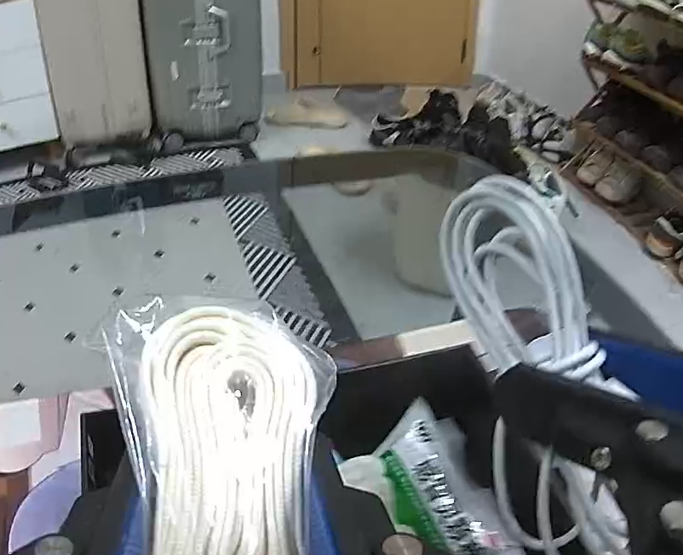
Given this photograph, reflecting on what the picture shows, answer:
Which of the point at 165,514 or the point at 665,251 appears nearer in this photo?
the point at 165,514

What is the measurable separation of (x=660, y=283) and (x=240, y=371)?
4.800 feet

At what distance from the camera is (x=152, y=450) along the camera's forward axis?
101mm

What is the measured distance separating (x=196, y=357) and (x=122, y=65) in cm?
153.8

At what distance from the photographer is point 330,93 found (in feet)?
6.877

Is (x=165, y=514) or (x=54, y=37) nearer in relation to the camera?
(x=165, y=514)

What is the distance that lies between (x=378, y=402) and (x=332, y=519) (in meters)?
0.150

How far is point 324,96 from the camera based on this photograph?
6.729ft

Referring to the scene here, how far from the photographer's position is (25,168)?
1440mm

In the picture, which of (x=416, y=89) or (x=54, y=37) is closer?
(x=54, y=37)

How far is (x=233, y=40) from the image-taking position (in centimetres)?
142.8

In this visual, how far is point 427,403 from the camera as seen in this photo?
0.242 m

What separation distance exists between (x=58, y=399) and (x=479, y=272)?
0.815 ft

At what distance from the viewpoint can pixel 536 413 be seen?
0.404 ft

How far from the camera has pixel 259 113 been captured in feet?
5.319

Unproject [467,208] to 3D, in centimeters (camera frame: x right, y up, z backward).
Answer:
(3.9, 2.1, -15.9)

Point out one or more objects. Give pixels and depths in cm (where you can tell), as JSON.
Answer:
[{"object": "charging cable", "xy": [519, 277]}, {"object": "shoe rack", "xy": [681, 89]}, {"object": "black storage box", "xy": [409, 383], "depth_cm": 23.5}]

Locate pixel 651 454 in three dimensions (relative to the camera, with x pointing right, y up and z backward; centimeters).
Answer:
(6.1, -3.1, -8.4)
